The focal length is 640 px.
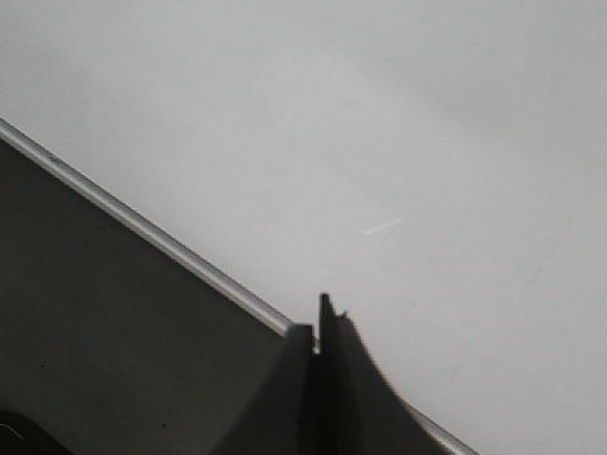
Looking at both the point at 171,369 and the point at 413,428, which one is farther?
the point at 171,369

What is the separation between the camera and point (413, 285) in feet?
1.420

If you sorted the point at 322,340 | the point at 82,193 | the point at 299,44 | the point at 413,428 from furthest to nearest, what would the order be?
the point at 82,193, the point at 299,44, the point at 322,340, the point at 413,428

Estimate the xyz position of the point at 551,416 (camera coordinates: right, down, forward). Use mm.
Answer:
(164, 125, 428)

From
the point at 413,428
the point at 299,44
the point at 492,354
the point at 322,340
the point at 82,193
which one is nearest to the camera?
the point at 413,428

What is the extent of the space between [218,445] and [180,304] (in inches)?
45.49

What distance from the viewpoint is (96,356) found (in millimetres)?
1164

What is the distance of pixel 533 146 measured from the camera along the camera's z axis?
1.179 ft

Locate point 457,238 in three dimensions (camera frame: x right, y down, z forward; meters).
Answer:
(0.098, 0.007, 0.404)

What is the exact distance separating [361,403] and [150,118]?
41.4 cm

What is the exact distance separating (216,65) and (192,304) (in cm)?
83.5

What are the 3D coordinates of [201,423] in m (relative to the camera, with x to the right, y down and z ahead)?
(-0.178, 0.341, 1.136)

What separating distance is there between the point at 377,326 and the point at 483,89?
0.187 m

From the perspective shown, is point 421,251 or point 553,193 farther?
point 421,251

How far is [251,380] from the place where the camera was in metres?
1.168

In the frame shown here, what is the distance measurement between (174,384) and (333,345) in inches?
43.70

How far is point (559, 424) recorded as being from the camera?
42.8cm

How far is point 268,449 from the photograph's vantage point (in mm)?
76

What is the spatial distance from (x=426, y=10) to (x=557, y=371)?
0.241 m

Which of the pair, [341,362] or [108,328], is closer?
[341,362]

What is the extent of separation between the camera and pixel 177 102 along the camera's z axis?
0.452 meters

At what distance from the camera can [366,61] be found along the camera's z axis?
38.0 centimetres

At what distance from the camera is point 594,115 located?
339 mm
